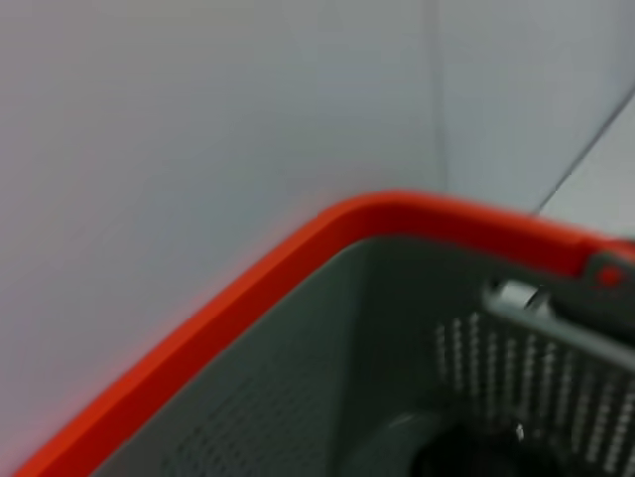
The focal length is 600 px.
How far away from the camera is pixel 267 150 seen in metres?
0.269

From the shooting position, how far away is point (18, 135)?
0.189 meters

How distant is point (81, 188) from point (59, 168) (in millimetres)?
11

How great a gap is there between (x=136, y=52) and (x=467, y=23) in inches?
8.64

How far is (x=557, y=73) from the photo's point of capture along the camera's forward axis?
47.6 cm

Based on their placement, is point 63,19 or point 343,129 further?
point 343,129

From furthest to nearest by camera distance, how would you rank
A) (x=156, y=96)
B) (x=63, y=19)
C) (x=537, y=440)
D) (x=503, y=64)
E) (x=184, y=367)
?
(x=503, y=64) → (x=537, y=440) → (x=184, y=367) → (x=156, y=96) → (x=63, y=19)

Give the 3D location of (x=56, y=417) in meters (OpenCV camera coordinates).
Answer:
(-0.099, 0.068, 0.237)

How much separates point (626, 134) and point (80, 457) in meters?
0.566

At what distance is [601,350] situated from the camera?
289mm

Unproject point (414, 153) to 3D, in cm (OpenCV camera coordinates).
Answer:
(6.1, -5.3, 36.0)

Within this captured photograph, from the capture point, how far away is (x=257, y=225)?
0.281 m

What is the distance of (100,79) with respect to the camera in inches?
7.97

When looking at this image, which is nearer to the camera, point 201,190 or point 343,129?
point 201,190

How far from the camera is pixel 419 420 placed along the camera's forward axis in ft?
1.358

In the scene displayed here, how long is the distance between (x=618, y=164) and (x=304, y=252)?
40.4 cm

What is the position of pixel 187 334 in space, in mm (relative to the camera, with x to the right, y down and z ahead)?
(-54, 40, 264)

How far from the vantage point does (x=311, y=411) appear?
352 mm

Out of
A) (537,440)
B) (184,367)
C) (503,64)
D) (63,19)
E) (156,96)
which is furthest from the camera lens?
(503,64)

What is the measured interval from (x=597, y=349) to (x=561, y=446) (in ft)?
0.238

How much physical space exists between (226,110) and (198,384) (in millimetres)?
123

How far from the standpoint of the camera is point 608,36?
0.535 meters
